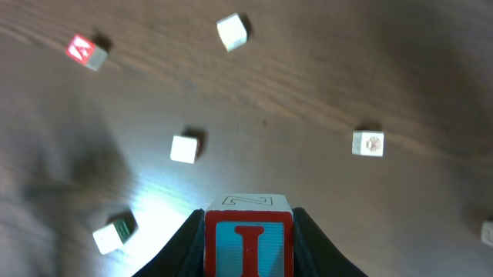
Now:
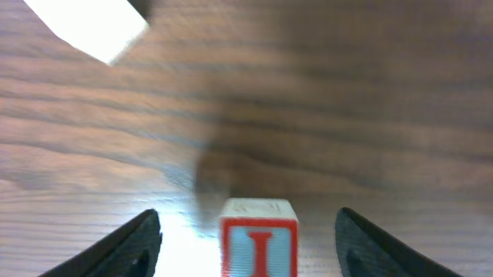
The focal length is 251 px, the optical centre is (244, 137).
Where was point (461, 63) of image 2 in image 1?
[346, 89]
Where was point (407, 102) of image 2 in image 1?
[325, 96]
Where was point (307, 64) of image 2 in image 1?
[297, 73]
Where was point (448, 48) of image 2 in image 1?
[344, 82]
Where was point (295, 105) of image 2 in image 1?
[288, 86]
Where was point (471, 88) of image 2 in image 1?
[347, 97]
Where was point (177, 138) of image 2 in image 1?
[245, 85]
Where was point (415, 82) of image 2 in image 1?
[330, 90]
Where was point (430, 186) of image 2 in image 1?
[324, 126]
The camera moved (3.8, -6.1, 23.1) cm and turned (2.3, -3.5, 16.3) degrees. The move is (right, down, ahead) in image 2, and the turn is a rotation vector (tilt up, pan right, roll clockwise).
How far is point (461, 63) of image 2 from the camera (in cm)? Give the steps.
Match in image 1: (346, 89)
Lens distortion: small
With the camera's turn undone = (346, 89) rotated by (-2.3, 3.5, -16.3) degrees = (346, 69)
Parallax in x = 346 - 461 = -115 px
Pixels from centre = 346 - 244 = 102 px
Depth = (focal length * move right - pixels from centre * move ahead) / parallax = (251 * 3.8 - 102 * 23.1) / (-115) = (953.8 - 2356.2) / (-115) = -1402.4 / (-115) = 12.2 cm
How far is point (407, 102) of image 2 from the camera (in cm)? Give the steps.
Match in image 1: (325, 96)
Lens distortion: small
With the camera's turn undone = (325, 96) rotated by (-2.3, 3.5, -16.3) degrees = (328, 82)
Parallax in x = 328 - 407 = -79 px
Pixels from centre = 328 - 244 = 84 px
Depth = (focal length * move right - pixels from centre * move ahead) / parallax = (251 * 3.8 - 84 * 23.1) / (-79) = (953.8 - 1940.4) / (-79) = -986.6 / (-79) = 12.5 cm
